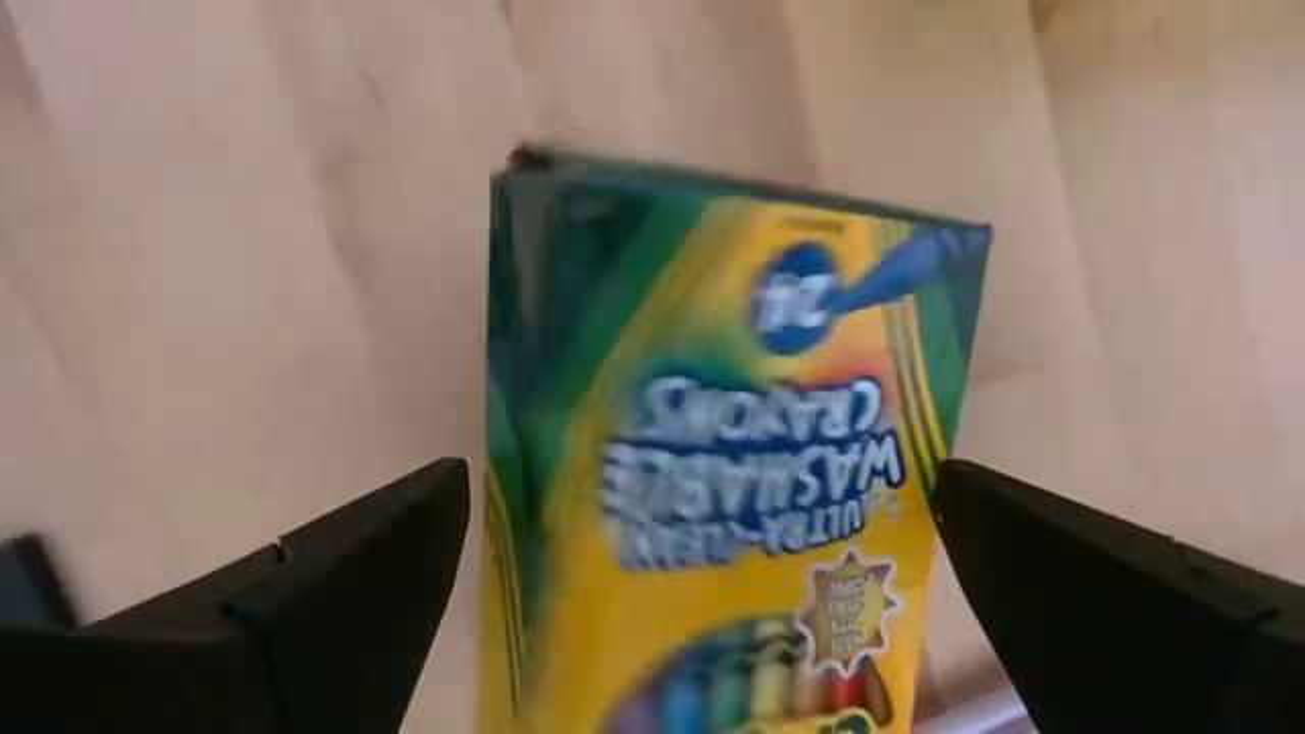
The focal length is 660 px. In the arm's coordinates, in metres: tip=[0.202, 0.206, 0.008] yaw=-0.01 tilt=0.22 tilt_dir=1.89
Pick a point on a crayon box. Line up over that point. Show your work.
Crayon box: at (731, 317)
Spot straight below the gripper: (709, 483)
Offset right in the image ≈ 0.003 m
Offset up in the image ≈ 0.029 m
Image right, in the arm's axes = (cos(yaw), sin(yaw)) = (cos(-0.01), sin(-0.01)) = (1.000, -0.010)
Image up, in the arm's axes = (-sin(yaw), cos(yaw)) = (0.010, 1.000)
Move = offset right × image right + offset up × image up = 0.003 × (1.000, -0.010) + 0.029 × (0.010, 1.000) = (0.003, 0.029) m
Target = tip + move = (0.202, 0.206) + (0.003, 0.029) = (0.205, 0.235) m
Distance to move = √(0.003² + 0.029²) = 0.029 m
Lined up already (within 0.02 m)? 0.029 ≥ 0.02, so no
